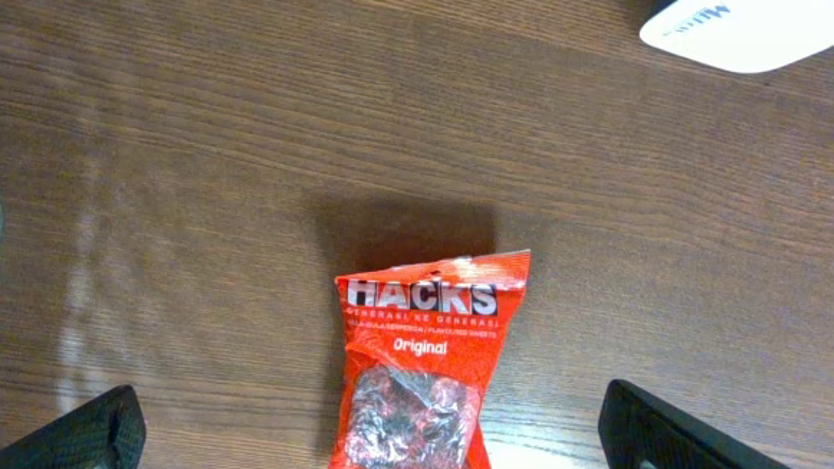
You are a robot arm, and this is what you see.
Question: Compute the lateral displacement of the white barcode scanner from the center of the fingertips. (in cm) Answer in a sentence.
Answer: Measured left/right from the fingertips, the white barcode scanner sits 19.9 centimeters to the right.

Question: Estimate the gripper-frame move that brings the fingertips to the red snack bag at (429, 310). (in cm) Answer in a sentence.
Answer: Move the gripper 3.1 centimeters to the right, 8.2 centimeters down and 15.7 centimeters forward.

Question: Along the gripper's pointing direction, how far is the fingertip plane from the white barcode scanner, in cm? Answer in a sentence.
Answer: The gripper's remaining advance to be level with the white barcode scanner is 20.3 centimeters.

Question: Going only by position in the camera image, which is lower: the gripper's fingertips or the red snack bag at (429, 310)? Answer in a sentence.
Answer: In the camera image, the gripper's fingertips appear lower than the red snack bag at (429, 310).

